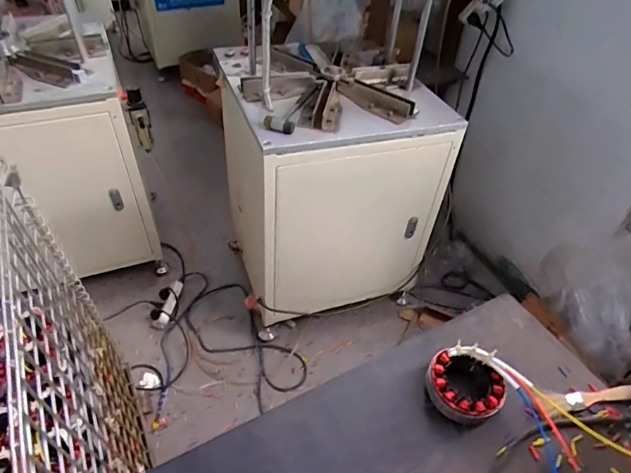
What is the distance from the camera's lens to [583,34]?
1.68 meters

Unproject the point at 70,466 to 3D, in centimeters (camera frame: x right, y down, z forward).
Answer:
(-33.2, 31.2, 59.9)

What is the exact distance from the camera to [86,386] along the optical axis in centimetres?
85.7

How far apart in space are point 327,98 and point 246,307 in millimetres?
843

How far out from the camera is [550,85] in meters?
1.83

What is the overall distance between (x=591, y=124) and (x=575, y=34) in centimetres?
40.2

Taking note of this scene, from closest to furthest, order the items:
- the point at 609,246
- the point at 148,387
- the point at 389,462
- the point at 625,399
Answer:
the point at 389,462, the point at 625,399, the point at 609,246, the point at 148,387

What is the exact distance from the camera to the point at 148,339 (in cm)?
149.4

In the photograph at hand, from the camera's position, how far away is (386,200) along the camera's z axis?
4.065ft

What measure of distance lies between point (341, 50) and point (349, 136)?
0.43 m

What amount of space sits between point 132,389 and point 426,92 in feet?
3.85

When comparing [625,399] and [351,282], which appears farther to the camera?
[351,282]

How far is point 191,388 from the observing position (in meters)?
1.37

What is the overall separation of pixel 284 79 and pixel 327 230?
426 mm

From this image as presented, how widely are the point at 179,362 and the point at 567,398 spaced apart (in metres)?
1.20

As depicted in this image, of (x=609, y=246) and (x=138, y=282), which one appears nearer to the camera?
(x=609, y=246)

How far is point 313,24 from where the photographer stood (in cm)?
159.9

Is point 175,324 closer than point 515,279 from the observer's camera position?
Yes

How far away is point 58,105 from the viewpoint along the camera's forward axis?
118.9 centimetres

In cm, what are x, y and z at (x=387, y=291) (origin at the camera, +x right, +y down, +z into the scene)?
(24.8, 19.0, 151.6)

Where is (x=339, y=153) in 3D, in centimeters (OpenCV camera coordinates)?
(5.8, -20.1, 106.1)

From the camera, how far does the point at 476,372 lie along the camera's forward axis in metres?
0.56

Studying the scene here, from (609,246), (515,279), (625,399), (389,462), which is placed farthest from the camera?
(515,279)
